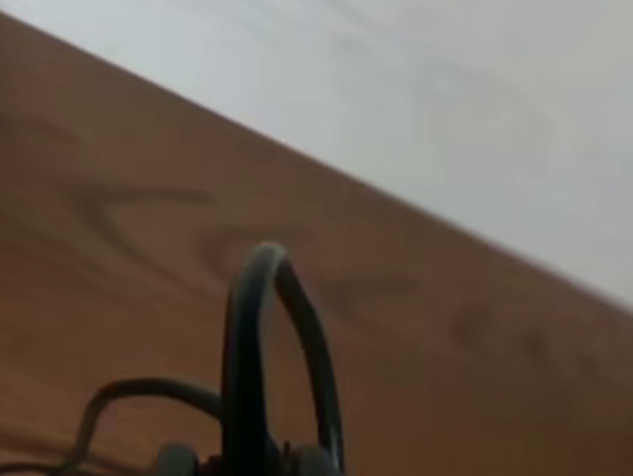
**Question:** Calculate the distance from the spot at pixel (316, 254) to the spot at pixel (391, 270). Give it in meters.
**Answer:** Approx. 0.076 m

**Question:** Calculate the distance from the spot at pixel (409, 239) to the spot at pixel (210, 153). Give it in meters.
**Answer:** Approx. 0.195 m

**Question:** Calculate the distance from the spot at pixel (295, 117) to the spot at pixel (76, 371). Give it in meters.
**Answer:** Approx. 0.243 m

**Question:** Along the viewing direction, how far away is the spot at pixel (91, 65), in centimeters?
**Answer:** Approx. 54.1 cm

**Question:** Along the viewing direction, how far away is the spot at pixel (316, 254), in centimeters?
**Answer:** Approx. 62.1 cm

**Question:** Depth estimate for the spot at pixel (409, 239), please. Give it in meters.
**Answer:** Approx. 0.696 m

